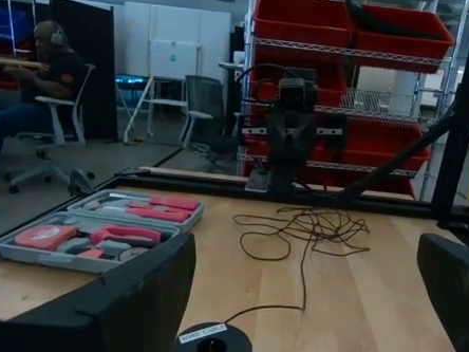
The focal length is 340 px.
Operator question: is the puck at pixel (x=209, y=350) to the gripper's left in this view?
Answer: yes
Advance the TCP 7 inches along its approach direction: would it remain short of the puck at pixel (x=209, y=350)?
Answer: no
From the wrist camera's point of view, how high or low is the puck at pixel (x=209, y=350) relative to the gripper's aim, in inches?
Answer: down by 6.7 inches
